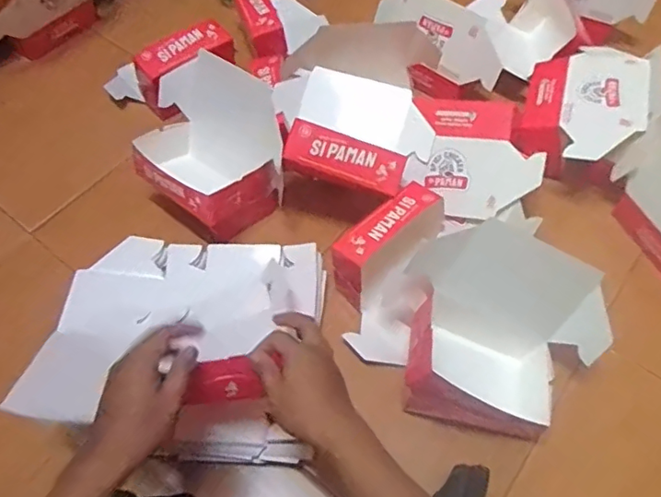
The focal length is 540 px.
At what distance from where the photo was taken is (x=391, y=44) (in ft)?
3.149

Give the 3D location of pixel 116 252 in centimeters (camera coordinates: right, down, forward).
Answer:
(-31.4, 0.5, 80.3)

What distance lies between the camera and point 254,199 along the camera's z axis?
854 mm

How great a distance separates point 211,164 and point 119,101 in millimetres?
208

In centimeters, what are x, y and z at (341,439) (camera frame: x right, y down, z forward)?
(0.9, 17.0, 48.9)

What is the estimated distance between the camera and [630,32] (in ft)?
3.875

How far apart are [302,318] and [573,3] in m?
0.908

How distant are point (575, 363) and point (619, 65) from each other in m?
0.501

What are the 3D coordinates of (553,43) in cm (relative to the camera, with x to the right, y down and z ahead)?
(46.2, -42.3, 111.7)

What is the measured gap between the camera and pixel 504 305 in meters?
0.713

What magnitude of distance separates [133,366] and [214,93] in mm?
577

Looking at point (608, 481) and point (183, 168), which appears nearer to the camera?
point (608, 481)

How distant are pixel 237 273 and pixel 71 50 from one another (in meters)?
0.754

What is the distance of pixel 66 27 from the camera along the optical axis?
1133 millimetres

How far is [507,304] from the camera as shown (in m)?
0.711

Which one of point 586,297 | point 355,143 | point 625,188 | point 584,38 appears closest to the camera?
point 586,297

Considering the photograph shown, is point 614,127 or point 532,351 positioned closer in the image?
point 532,351

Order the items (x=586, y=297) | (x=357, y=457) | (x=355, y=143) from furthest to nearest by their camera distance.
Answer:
(x=355, y=143)
(x=586, y=297)
(x=357, y=457)

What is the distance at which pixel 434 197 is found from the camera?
0.779m

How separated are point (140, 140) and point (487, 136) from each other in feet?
1.754

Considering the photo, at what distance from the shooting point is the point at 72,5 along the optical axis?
1.089 metres

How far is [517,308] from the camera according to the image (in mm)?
710

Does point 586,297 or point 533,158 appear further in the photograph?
point 533,158
